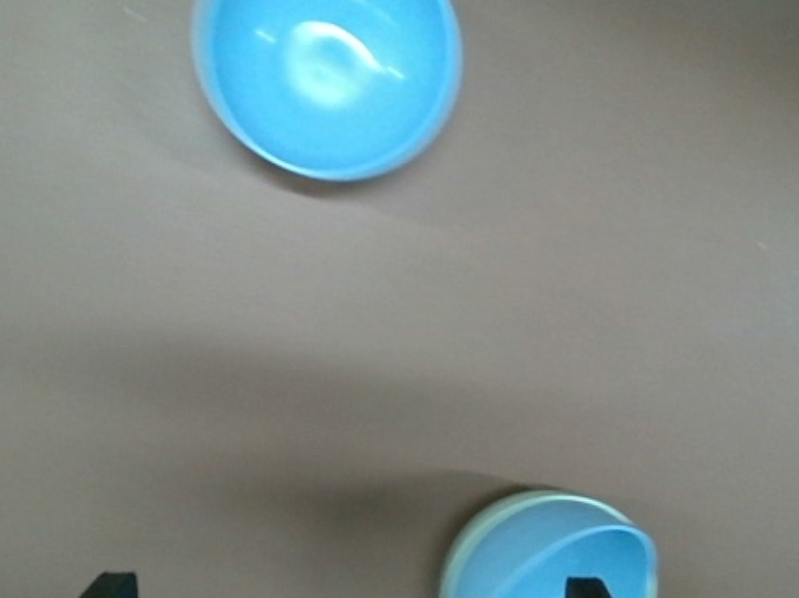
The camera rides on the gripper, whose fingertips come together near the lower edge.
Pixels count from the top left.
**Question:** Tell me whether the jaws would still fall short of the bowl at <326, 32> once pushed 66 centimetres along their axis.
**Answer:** No

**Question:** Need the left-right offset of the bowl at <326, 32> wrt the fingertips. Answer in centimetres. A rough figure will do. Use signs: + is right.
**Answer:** -3

